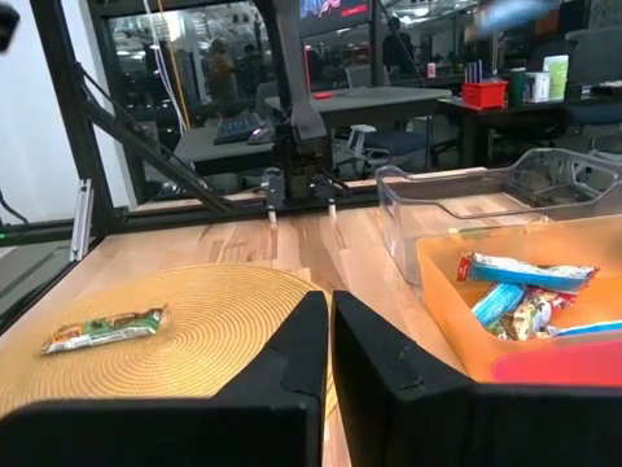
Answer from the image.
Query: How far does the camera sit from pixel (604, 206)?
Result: 47.3 centimeters
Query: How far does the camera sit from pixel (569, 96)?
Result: 232.4 centimeters
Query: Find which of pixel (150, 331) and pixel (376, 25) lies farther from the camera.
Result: pixel (376, 25)
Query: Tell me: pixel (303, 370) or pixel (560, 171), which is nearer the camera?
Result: pixel (303, 370)
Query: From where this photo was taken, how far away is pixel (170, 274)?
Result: 57.6 centimeters
